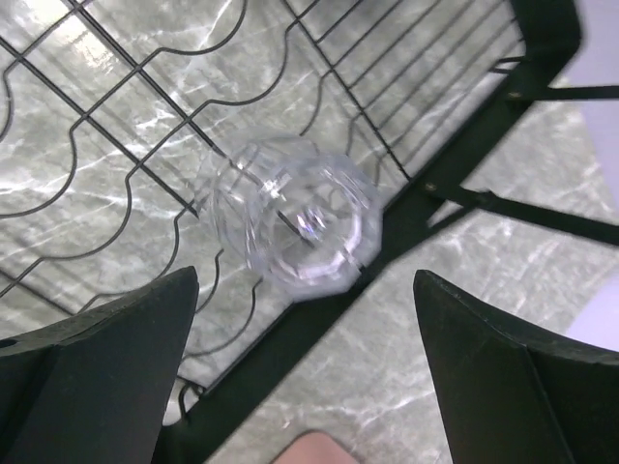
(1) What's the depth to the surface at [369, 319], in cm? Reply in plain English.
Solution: From the lens, the surface at [369, 319] is about 34.3 centimetres away.
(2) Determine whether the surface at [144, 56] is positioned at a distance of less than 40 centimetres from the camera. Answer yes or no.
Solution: Yes
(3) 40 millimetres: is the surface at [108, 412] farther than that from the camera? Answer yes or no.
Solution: Yes
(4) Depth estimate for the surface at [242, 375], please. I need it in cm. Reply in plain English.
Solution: The surface at [242, 375] sits 25.8 centimetres from the camera.
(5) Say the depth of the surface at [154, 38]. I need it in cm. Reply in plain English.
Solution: The camera is separated from the surface at [154, 38] by 21.8 centimetres.
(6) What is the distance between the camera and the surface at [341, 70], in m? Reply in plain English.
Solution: The distance from the camera to the surface at [341, 70] is 0.269 metres.
